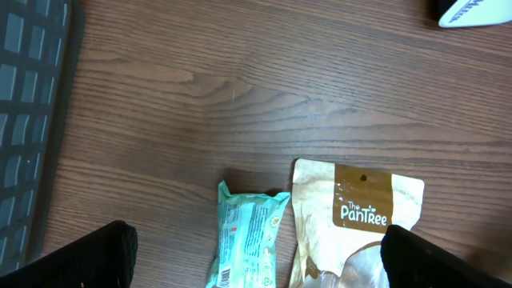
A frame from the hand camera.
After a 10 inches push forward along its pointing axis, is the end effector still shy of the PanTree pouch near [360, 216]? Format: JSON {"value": false}
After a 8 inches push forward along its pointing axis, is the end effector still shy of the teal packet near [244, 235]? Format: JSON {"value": false}
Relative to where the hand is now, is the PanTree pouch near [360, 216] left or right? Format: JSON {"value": "right"}
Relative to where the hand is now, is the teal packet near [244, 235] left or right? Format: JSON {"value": "left"}
